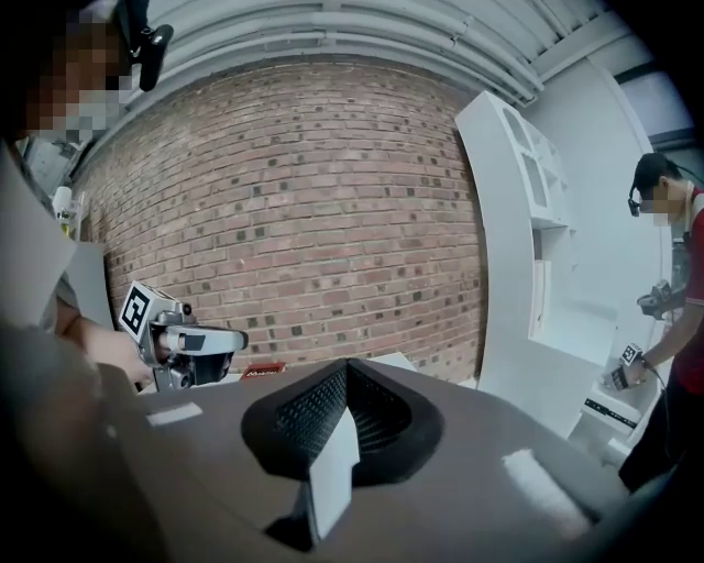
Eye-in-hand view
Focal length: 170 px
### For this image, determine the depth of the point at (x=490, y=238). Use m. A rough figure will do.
0.66 metres

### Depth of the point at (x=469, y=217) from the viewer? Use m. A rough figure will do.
0.74 metres

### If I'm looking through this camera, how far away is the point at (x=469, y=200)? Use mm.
732 millimetres

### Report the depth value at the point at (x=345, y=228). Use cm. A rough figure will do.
64 centimetres

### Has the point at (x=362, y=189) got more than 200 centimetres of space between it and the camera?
no

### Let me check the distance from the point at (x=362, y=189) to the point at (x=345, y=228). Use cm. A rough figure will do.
18 centimetres

